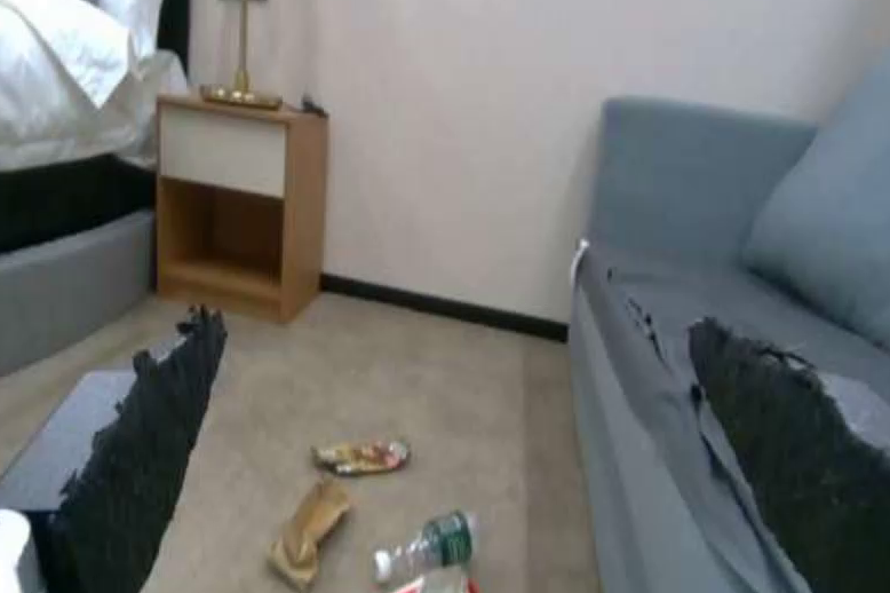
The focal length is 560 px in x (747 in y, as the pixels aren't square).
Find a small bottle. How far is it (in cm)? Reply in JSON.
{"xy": [446, 540], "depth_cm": 83.8}
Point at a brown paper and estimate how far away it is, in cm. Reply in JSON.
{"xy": [293, 555], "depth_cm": 80.3}
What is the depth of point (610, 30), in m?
1.576
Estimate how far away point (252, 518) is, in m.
0.913
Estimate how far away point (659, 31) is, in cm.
154.9
